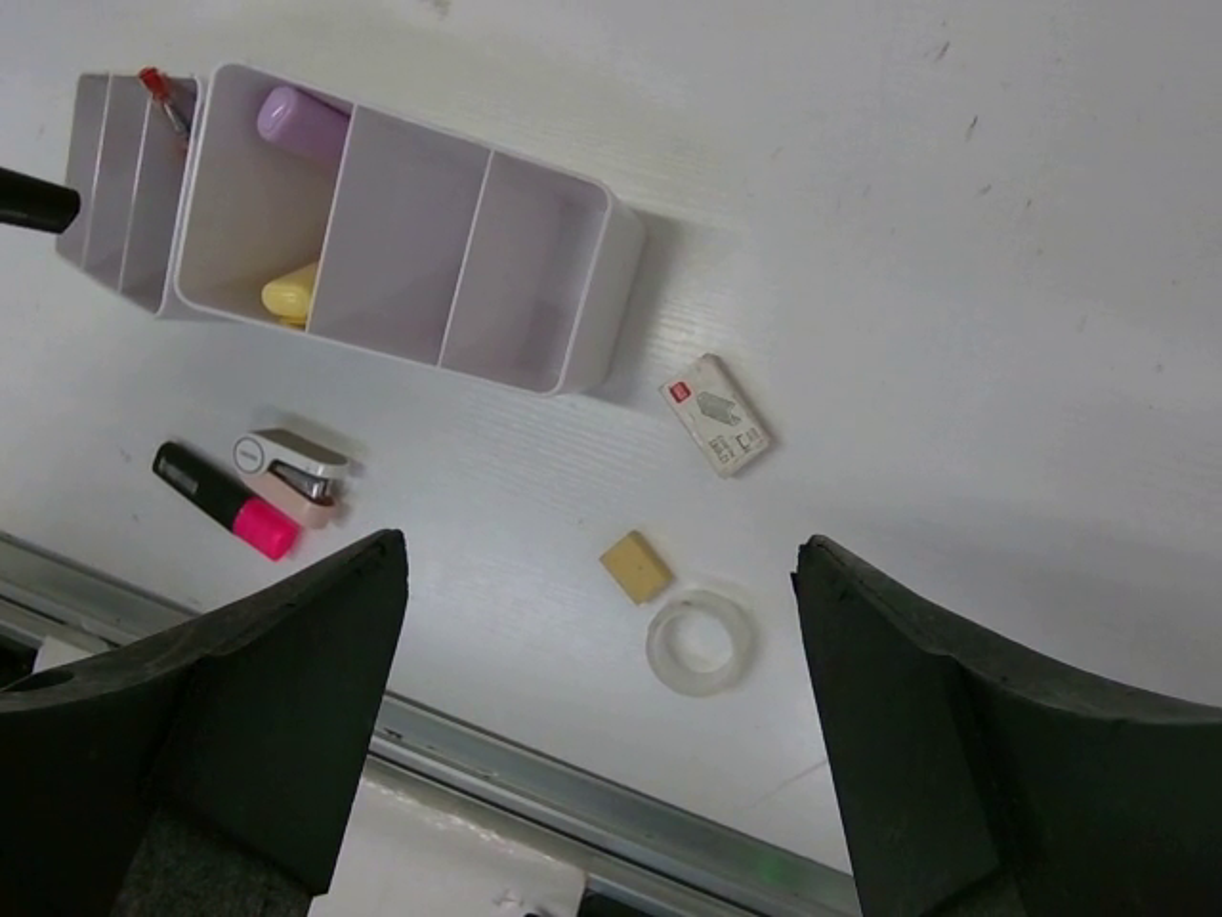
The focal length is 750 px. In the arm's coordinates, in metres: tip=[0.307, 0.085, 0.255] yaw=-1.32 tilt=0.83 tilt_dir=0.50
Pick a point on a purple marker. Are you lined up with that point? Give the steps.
Purple marker: at (302, 125)
Going straight down, the gripper lands at: (739, 460)
Offset right in the picture ≈ -0.161 m
Offset up in the picture ≈ 0.137 m
Picture right, in the arm's axes = (cos(yaw), sin(yaw)) = (cos(-1.32), sin(-1.32)) = (0.248, -0.969)
Picture up, in the arm's axes = (-sin(yaw), cos(yaw)) = (0.969, 0.248)
Move = offset right · picture right + offset up · picture up = -0.161 · (0.248, -0.969) + 0.137 · (0.969, 0.248) = (0.093, 0.190) m
Target = tip + move = (0.307, 0.085) + (0.093, 0.190) = (0.400, 0.275) m
Length of the move = √(0.093² + 0.190²) = 0.212 m
Lined up (within 0.02 m)? 0.212 ≥ 0.02, so no
